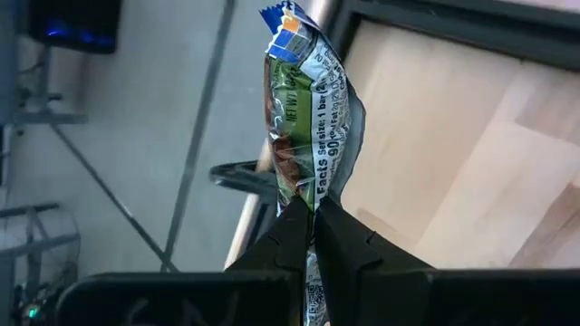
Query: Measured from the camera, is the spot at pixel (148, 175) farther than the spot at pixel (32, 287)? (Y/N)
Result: N
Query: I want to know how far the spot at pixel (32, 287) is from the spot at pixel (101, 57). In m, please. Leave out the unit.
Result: 2.20
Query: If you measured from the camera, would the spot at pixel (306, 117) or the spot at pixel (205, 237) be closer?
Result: spot at pixel (306, 117)
